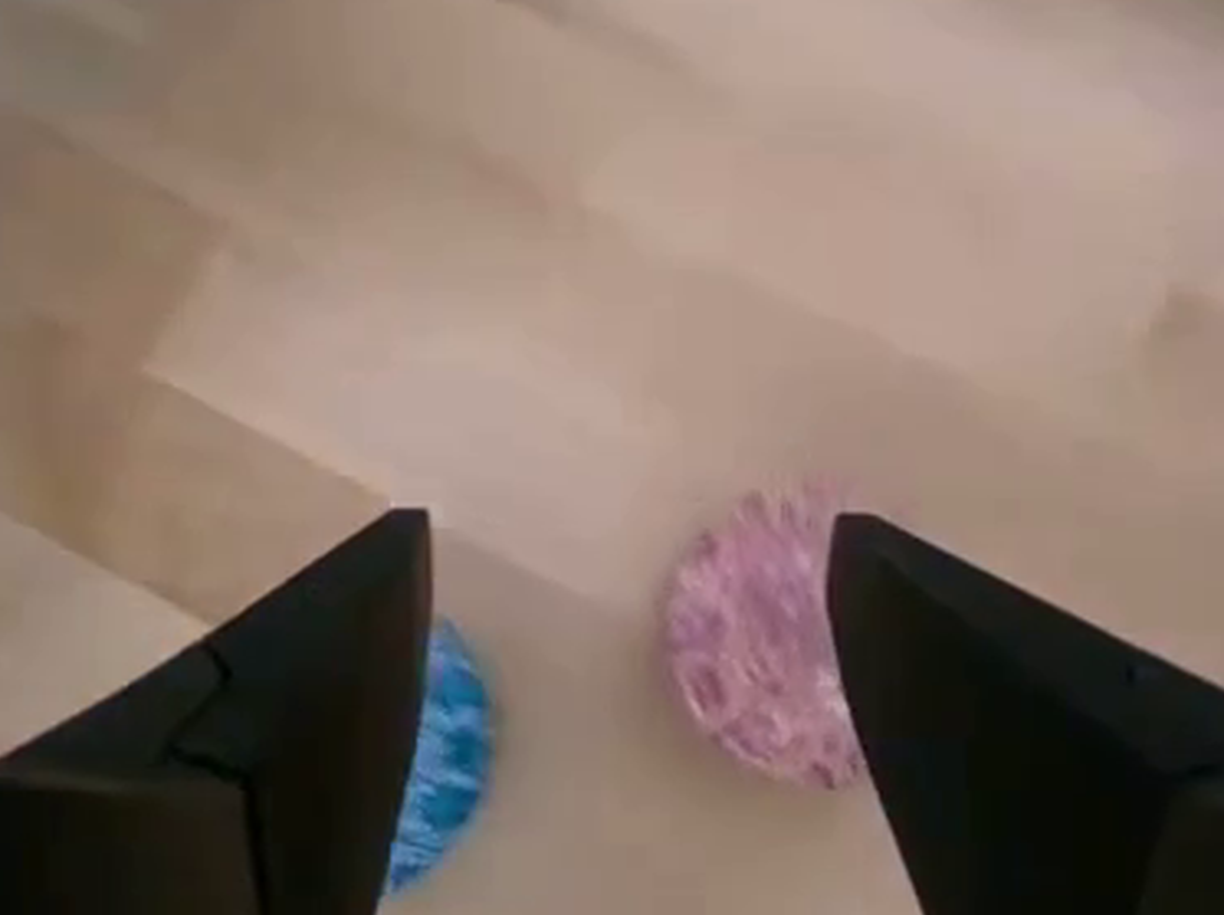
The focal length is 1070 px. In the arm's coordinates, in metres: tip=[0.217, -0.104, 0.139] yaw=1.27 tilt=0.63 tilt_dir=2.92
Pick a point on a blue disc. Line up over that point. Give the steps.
Blue disc: at (451, 746)
Going straight down, the gripper lands at: (625, 628)
Gap right in the picture ≈ -0.038 m
Gap up in the picture ≈ -0.025 m
Picture right, in the arm's axes = (cos(yaw), sin(yaw)) = (cos(1.27), sin(1.27)) = (0.296, 0.955)
Picture up, in the arm's axes = (-sin(yaw), cos(yaw)) = (-0.955, 0.296)
Move = gap right × picture right + gap up × picture up = -0.038 × (0.296, 0.955) + (-0.025) × (-0.955, 0.296) = (0.013, -0.044) m
New position = tip + move = (0.217, -0.104) + (0.013, -0.044) = (0.230, -0.148) m
Distance to move = √(0.013² + (-0.044)²) = 0.046 m
Already lined up (within 0.02 m)? 0.046 ≥ 0.02, so no
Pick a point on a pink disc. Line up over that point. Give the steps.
Pink disc: at (762, 637)
Going straight down, the gripper lands at: (625, 628)
Gap right in the picture ≈ 0.033 m
Gap up in the picture ≈ -0.002 m
Picture right, in the arm's axes = (cos(yaw), sin(yaw)) = (cos(1.27), sin(1.27)) = (0.296, 0.955)
Picture up, in the arm's axes = (-sin(yaw), cos(yaw)) = (-0.955, 0.296)
Move = gap right × picture right + gap up × picture up = 0.033 × (0.296, 0.955) + (-0.002) × (-0.955, 0.296) = (0.012, 0.031) m
New position = tip + move = (0.217, -0.104) + (0.012, 0.031) = (0.229, -0.073) m
Distance to move = √(0.012² + 0.031²) = 0.033 m
Already lined up (within 0.02 m)? 0.033 ≥ 0.02, so no
